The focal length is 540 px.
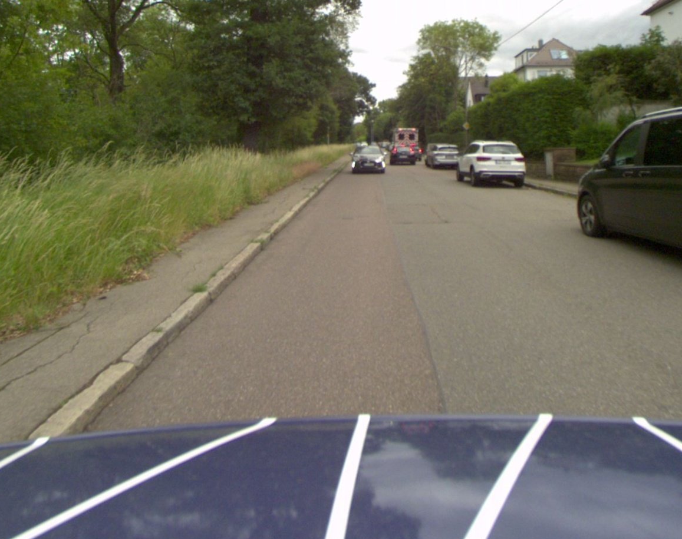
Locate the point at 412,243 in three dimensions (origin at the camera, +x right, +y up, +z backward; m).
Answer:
(1.19, 0.44, -8.83)

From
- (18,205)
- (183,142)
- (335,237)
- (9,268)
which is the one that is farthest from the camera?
(183,142)

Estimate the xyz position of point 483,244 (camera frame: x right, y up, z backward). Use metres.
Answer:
(2.29, 0.41, -8.59)

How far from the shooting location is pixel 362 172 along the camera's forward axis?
28611 mm

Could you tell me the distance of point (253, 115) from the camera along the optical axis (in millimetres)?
24351

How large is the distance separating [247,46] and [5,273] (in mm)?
20102

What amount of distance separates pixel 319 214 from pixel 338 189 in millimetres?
6377

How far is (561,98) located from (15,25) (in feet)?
59.2

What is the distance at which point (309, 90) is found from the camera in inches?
926

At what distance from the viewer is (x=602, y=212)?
7.77 m

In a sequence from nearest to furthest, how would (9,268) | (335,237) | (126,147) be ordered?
(9,268), (335,237), (126,147)

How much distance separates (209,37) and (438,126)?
1547 inches

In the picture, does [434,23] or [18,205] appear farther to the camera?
[434,23]

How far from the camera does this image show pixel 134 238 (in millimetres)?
6584

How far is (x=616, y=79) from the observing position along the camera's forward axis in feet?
55.2

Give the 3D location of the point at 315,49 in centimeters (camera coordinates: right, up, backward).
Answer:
(-119, 1009, -2345)

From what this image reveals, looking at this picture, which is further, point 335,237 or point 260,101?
point 260,101

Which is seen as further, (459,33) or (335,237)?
(459,33)

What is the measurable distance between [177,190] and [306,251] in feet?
9.35

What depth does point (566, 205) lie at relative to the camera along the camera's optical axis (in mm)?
13421

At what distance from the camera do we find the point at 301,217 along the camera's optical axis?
40.7 feet

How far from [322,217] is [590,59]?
1474cm

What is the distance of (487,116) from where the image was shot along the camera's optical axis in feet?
98.5
